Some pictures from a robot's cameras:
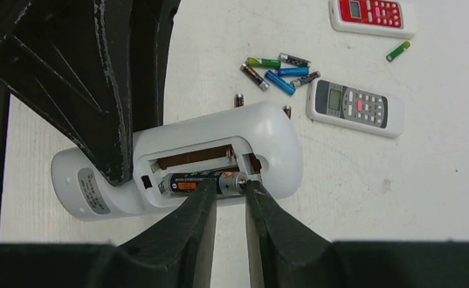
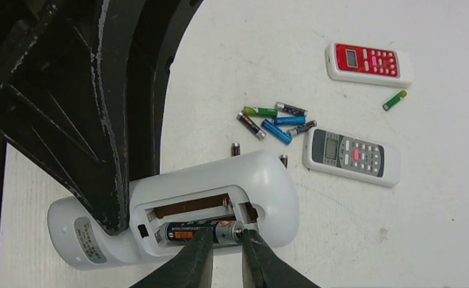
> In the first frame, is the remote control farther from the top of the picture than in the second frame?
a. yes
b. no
b.
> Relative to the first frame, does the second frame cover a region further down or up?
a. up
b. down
a.
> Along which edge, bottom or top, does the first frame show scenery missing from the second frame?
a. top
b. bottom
b.
